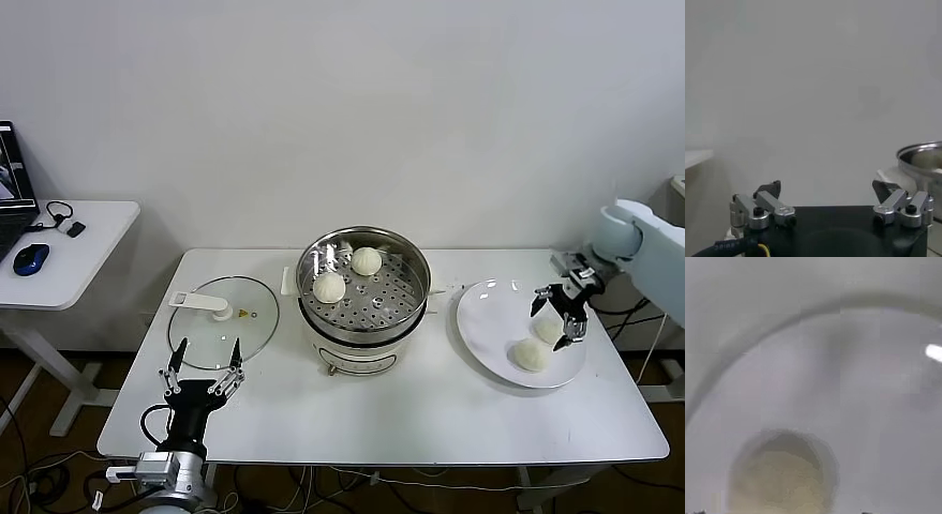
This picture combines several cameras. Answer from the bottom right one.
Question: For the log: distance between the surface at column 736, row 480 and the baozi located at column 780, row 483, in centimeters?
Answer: 3.6 centimeters

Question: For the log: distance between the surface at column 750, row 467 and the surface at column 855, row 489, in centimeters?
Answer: 9.0 centimeters

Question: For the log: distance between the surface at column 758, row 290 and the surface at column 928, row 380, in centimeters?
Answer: 16.0 centimeters

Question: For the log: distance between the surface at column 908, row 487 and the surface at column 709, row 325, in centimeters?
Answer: 21.6 centimeters

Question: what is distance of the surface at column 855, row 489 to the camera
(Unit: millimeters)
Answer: 337 millimeters

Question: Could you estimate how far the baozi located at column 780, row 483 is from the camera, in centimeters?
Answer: 33.1 centimeters

